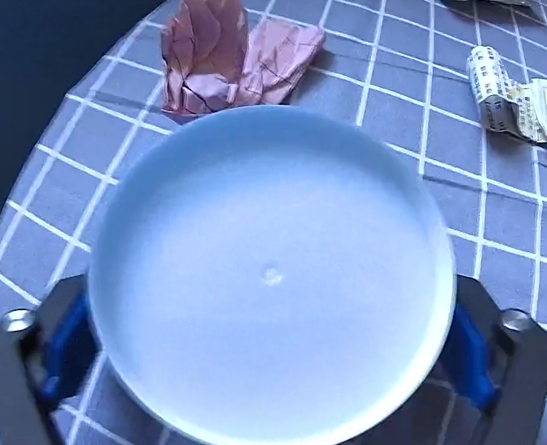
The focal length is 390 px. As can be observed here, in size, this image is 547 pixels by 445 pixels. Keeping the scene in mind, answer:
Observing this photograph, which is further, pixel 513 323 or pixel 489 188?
pixel 489 188

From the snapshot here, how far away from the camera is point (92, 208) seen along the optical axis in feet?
0.415

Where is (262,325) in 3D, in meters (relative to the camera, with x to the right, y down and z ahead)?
(-0.002, 0.019, 0.070)

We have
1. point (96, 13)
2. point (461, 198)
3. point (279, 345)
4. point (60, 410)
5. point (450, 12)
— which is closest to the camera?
point (279, 345)

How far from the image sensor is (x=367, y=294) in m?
0.071

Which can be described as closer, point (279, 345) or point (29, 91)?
point (279, 345)

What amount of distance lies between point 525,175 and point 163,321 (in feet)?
0.469

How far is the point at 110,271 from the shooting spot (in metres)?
0.071

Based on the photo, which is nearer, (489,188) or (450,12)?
(489,188)

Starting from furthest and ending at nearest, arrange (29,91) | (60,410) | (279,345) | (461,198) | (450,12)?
(29,91) > (450,12) > (461,198) > (60,410) > (279,345)

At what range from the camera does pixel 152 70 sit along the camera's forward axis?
0.493ft

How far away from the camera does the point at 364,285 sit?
0.235 ft

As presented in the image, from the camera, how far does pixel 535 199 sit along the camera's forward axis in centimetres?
13.2

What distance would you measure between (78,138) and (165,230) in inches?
3.45

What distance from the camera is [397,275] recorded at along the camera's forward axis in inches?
2.82

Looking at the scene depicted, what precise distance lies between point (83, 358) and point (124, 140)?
84mm

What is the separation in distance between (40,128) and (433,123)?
39.0cm

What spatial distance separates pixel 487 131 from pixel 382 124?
0.047 m

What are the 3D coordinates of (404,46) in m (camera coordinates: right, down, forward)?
(0.061, -0.078, 0.160)

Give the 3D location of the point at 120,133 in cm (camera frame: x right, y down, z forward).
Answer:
(-5.8, -3.2, 13.8)

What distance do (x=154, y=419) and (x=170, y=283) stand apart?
5.9cm

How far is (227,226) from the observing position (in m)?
0.076

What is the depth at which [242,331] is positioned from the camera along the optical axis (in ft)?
0.228
